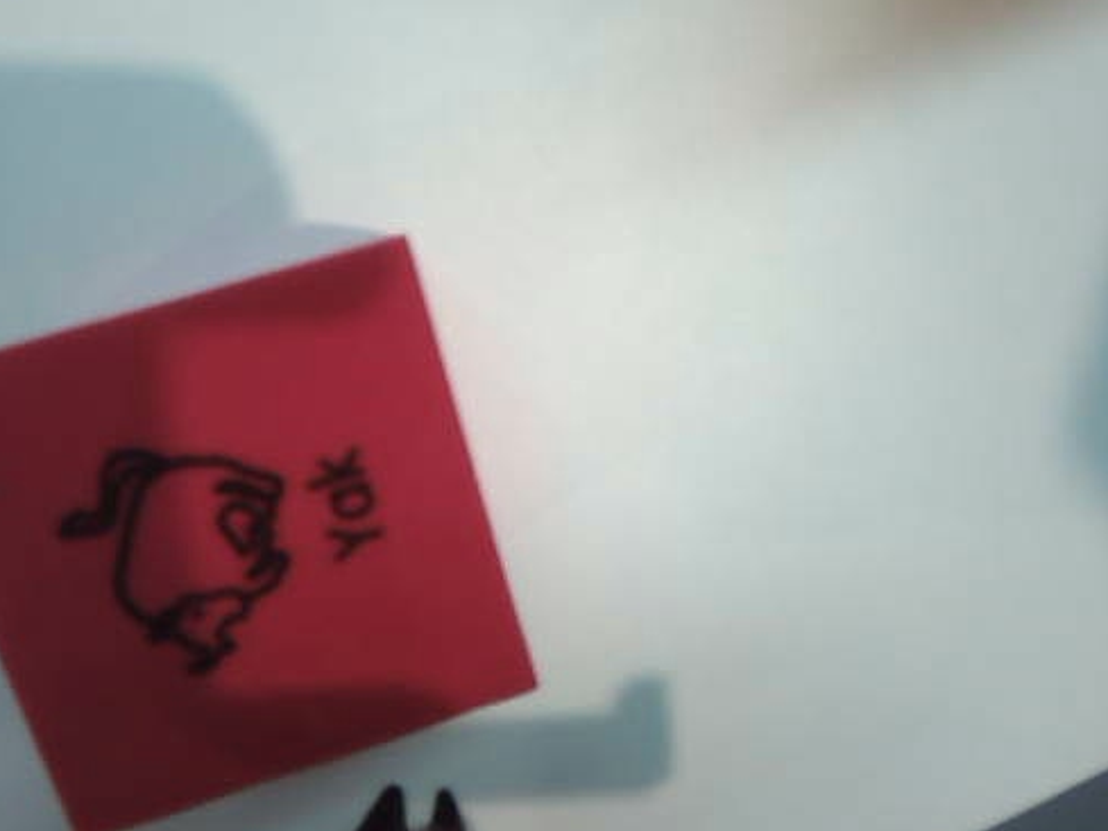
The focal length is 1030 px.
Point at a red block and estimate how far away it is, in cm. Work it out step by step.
Position in the image: (207, 497)
Edge pixels: (147, 310), (283, 772)
Span in pixels = sqrt((283 - 147)^2 + (772 - 310)^2) = 482 px
True span: about 4.8 cm
Distance = focal length * true span / span in pixels = 1030 * 4.8 / 482 = 10.3 cm
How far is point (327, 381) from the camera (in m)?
0.100
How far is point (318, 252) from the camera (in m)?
0.146
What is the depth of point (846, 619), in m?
0.167
